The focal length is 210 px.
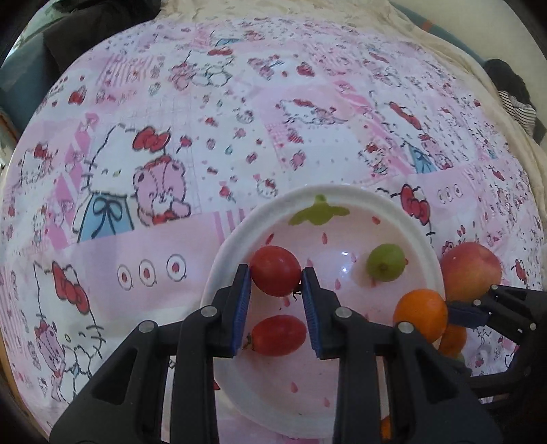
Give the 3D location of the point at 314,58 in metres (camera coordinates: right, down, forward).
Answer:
(0.063, -0.260, 0.264)

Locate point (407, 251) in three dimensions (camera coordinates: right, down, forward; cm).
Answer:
(11.9, 2.9, 16.2)

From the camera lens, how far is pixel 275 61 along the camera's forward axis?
0.244 metres

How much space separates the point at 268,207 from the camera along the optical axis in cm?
14.3

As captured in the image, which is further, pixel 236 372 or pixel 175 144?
pixel 175 144

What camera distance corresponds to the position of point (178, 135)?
6.62 inches

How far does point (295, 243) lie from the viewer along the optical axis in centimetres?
15.7

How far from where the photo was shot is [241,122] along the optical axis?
0.186 metres

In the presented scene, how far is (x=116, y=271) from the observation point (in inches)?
4.61

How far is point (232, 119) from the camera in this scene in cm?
18.6

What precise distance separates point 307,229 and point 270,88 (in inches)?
6.93

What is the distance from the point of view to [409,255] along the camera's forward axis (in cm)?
16.1

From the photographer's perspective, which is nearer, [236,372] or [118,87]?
[236,372]

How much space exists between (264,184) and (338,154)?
0.079 metres

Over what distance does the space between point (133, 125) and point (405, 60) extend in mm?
638

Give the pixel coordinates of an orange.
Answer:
(385, 429)

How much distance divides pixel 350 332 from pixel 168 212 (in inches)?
5.20

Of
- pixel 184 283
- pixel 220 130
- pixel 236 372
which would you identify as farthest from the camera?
pixel 220 130
